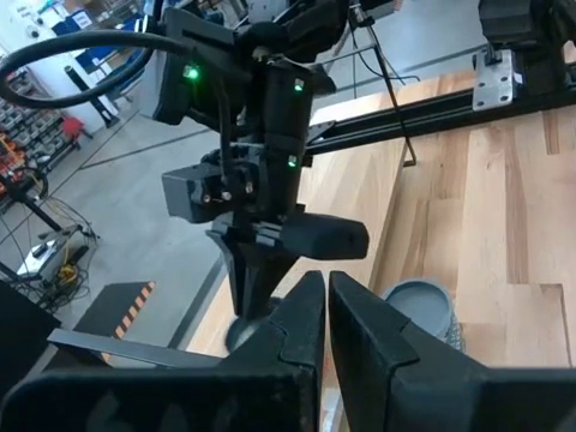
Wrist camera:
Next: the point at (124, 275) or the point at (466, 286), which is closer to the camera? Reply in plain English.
Out of the point at (124, 275) and the point at (466, 286), closest to the camera is the point at (466, 286).
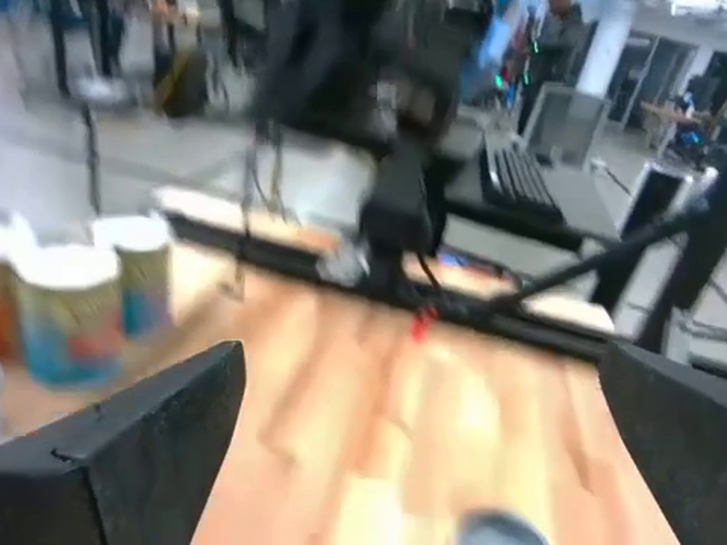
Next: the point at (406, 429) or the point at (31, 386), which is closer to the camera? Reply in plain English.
Out of the point at (406, 429) and the point at (31, 386), closest to the camera is the point at (31, 386).
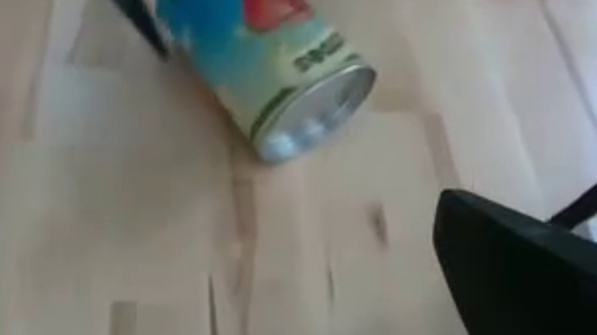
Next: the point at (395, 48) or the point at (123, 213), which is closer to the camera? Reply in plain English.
Out of the point at (395, 48) and the point at (123, 213), closest to the camera is the point at (123, 213).
